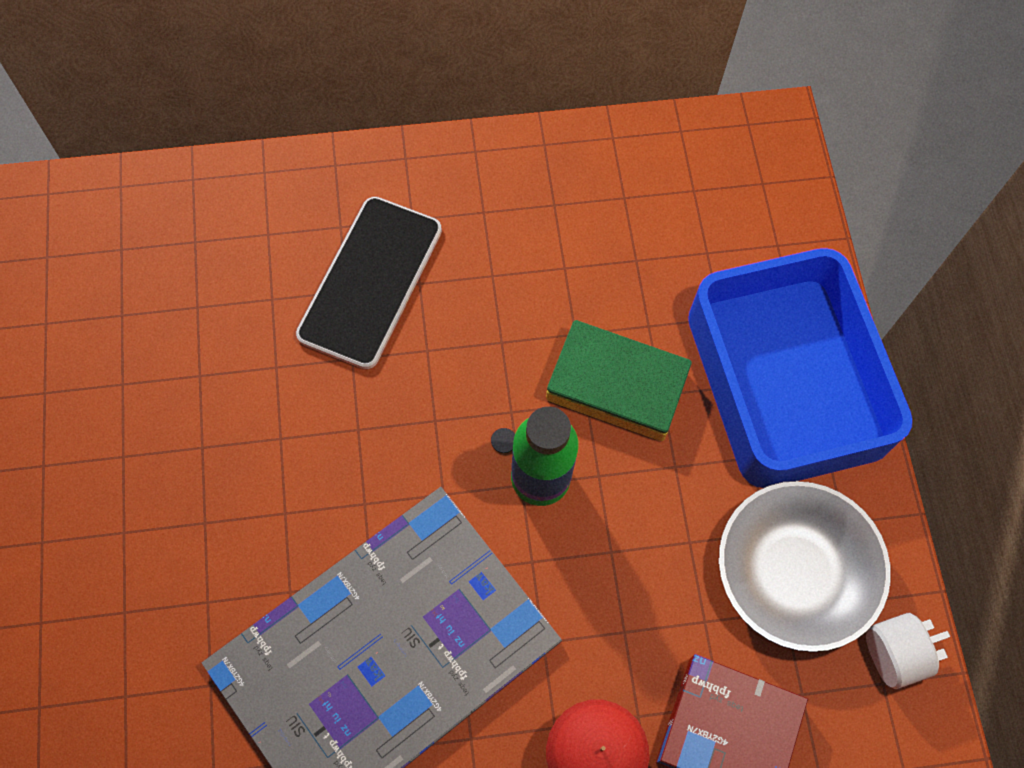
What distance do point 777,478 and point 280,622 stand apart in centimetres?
37.8

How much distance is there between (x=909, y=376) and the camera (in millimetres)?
1578

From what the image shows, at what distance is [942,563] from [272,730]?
1.042 m

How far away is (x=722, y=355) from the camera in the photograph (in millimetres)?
875

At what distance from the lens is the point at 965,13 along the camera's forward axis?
2.191 meters

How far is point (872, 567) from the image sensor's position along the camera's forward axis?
2.779ft

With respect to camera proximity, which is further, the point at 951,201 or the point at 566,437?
the point at 951,201

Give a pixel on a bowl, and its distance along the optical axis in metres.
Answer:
(804, 566), 0.861 metres

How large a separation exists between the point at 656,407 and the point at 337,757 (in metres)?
0.342

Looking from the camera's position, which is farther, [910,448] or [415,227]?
[910,448]

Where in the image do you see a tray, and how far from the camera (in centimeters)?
[797,368], 92.0 centimeters

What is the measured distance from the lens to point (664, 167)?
0.989 meters

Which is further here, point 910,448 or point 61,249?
point 910,448

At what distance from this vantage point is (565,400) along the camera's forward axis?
892 mm

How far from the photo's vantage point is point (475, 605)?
838mm

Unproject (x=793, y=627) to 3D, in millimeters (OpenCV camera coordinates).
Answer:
(203, 176, 838)

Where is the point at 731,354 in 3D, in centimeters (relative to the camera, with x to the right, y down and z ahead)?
(17.5, -2.3, 92.3)

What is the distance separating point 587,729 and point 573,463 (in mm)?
179

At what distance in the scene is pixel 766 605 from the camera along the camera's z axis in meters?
0.848
